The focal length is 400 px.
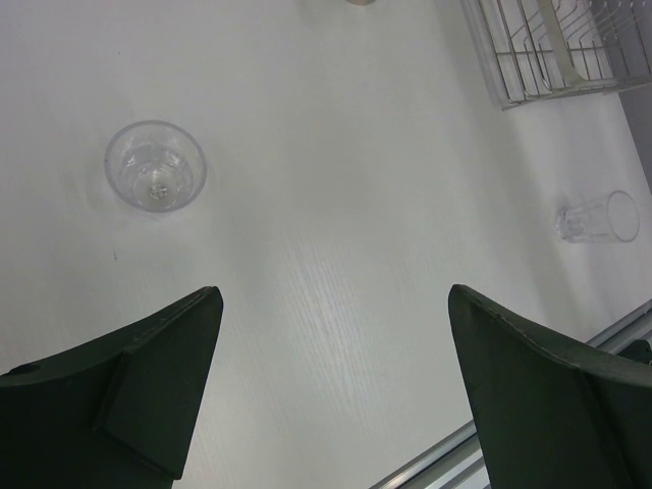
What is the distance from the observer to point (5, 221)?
28.5 centimetres

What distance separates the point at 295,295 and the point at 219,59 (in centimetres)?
22.9

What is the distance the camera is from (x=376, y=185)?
1.361 ft

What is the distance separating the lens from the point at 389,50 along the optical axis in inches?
17.59

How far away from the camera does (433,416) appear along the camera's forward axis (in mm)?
407

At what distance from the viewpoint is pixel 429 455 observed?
0.399 m

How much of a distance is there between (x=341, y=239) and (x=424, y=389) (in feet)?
0.578

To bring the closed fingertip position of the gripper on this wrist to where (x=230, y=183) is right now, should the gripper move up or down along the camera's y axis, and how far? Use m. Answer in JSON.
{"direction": "up", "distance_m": 0.074}

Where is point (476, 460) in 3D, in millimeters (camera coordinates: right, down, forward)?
(155, 230, 421)

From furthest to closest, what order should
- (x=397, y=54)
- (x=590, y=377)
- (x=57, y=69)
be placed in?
(x=397, y=54)
(x=57, y=69)
(x=590, y=377)

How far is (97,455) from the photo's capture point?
0.244 feet

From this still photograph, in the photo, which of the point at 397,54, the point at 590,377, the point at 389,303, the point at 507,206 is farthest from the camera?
the point at 507,206

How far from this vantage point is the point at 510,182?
0.496 metres

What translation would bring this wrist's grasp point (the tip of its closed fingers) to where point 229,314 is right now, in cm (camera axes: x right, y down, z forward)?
(-8.8, 4.0, 19.0)

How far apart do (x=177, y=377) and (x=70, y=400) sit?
44mm

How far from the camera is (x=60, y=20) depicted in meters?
0.316

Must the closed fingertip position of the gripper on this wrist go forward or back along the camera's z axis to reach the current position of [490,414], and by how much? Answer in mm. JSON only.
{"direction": "back", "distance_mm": 40}

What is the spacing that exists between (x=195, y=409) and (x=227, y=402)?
0.224 metres

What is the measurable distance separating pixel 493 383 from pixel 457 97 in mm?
444

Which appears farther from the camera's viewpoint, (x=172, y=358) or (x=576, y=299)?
(x=576, y=299)

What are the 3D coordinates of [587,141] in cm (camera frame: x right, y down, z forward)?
(37.3, -15.2, 57.3)

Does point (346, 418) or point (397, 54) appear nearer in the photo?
point (346, 418)

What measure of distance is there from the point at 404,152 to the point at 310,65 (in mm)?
134

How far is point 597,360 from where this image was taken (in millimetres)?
78

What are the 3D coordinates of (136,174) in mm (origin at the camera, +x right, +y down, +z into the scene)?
(-159, -58, 323)

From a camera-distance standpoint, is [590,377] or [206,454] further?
[206,454]

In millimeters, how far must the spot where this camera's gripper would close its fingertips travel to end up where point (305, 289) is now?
222
